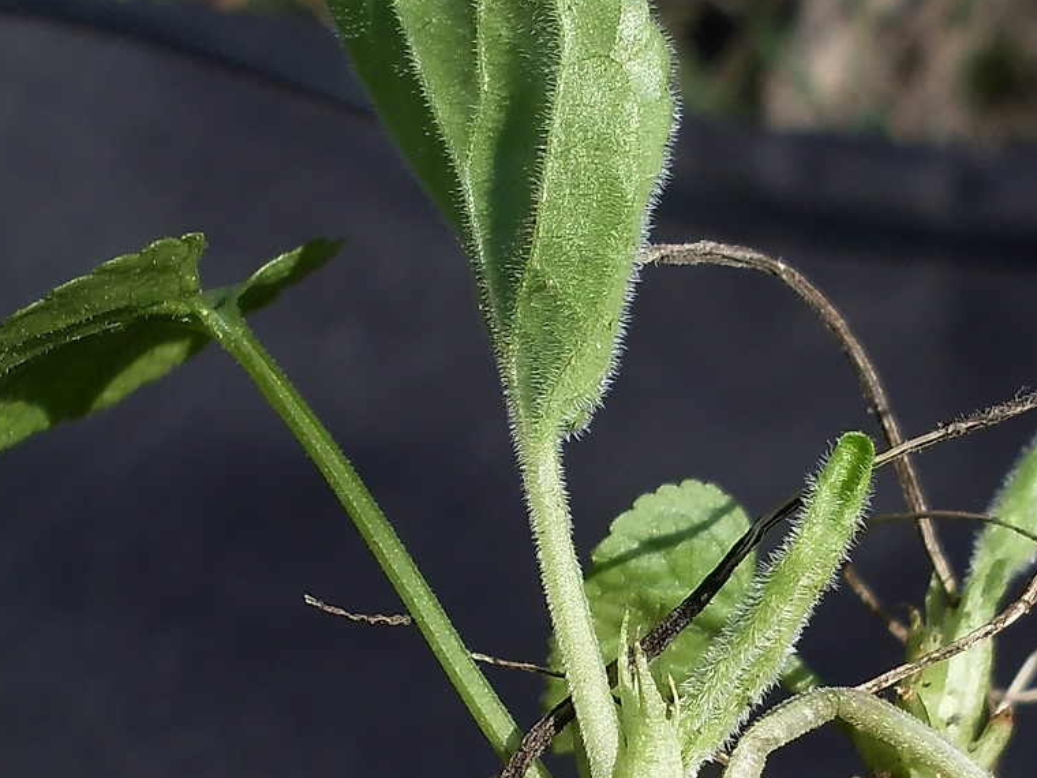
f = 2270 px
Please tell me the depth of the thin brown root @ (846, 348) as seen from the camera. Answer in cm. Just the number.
9.9
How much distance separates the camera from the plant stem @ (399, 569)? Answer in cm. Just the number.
9.1
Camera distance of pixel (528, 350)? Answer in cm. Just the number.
9.2
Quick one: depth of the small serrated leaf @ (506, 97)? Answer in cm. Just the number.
9.2
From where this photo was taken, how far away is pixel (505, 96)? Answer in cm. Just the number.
9.2
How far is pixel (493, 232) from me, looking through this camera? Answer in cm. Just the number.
9.2
